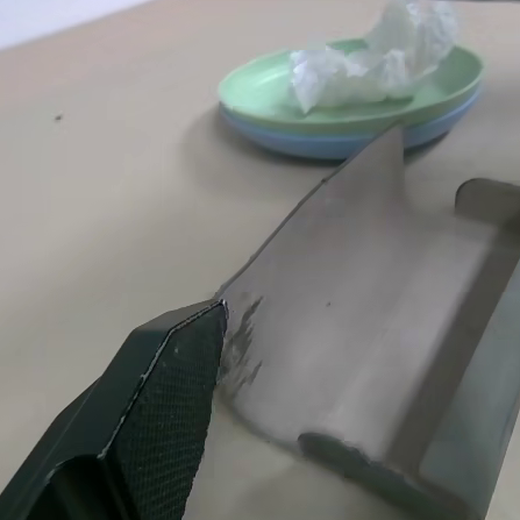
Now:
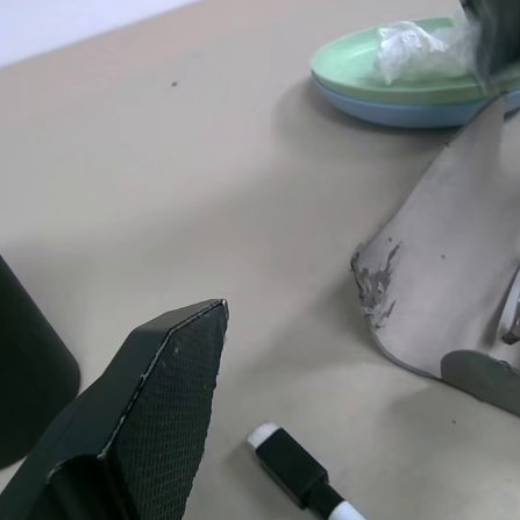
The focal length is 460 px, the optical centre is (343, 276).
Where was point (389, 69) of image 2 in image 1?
[304, 95]
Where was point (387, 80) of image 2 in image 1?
[304, 108]
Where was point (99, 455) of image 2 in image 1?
on the gripper
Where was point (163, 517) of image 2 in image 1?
on the gripper
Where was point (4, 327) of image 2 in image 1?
out of view
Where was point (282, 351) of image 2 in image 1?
hidden
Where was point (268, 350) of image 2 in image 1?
hidden
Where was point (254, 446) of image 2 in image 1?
out of view
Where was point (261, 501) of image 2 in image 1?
out of view
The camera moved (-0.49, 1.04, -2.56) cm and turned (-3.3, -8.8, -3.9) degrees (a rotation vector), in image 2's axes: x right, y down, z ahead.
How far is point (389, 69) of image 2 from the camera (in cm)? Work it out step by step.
Match in image 1: (304, 95)
Lens distortion: small
Without the rotation = (304, 95) rotated by (3.3, 8.8, 3.9) degrees = (388, 64)
Parallax in y = 64 − 69 = -5 px, too small to triangulate
Estimated depth ≈ 31.3 cm
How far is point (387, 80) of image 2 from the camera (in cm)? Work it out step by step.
Match in image 1: (304, 108)
Lens distortion: small
Without the rotation = (304, 108) rotated by (3.3, 8.8, 3.9) degrees = (387, 77)
Parallax in y = 77 − 80 = -3 px, too small to triangulate
Estimated depth ≈ 32.2 cm
